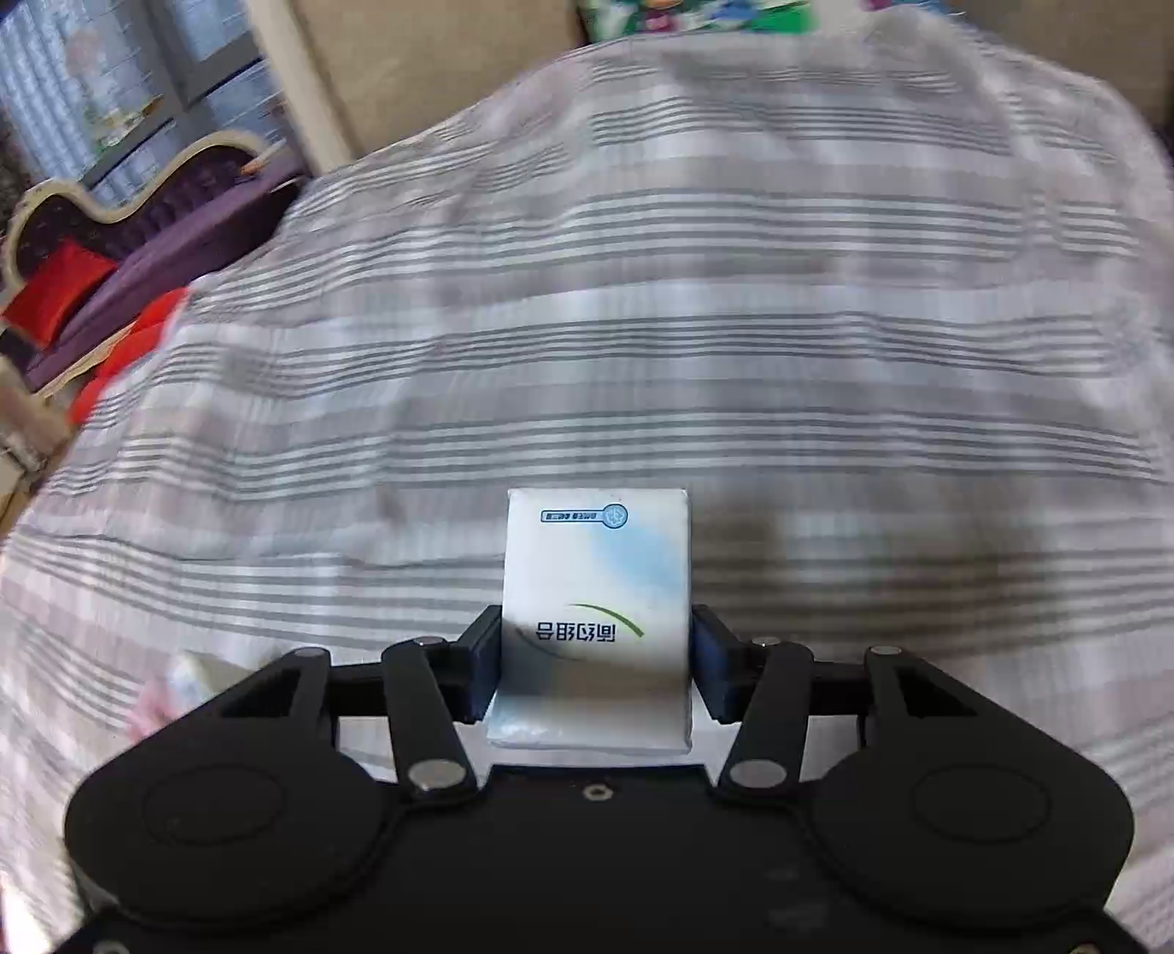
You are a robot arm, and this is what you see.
Prompt: Length of the white tissue packet seen at [598, 587]? In cm, please. Answer in JSON.
Response: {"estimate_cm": 6.1}

Prompt: How wide is the white tissue packet seen at [598, 587], for grasping purposes? In cm, please. Answer in JSON.
Response: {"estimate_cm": 4.3}

Prompt: The white tissue packet seen at [598, 587] is how far from the camera? In cm, please. Answer in JSON.
Response: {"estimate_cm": 12.5}

